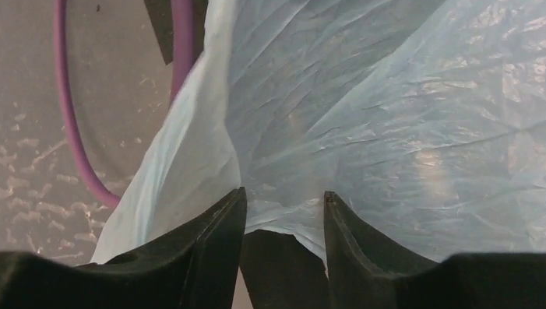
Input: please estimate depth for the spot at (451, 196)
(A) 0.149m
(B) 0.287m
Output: A
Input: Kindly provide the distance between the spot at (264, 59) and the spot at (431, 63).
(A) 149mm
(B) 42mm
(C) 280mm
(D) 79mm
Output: D
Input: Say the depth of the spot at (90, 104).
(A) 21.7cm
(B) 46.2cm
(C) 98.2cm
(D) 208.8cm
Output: A
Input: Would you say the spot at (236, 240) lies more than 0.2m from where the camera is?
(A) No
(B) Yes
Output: A
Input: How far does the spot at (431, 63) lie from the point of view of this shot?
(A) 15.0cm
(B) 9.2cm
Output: A
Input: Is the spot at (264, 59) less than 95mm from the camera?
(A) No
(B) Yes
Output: A
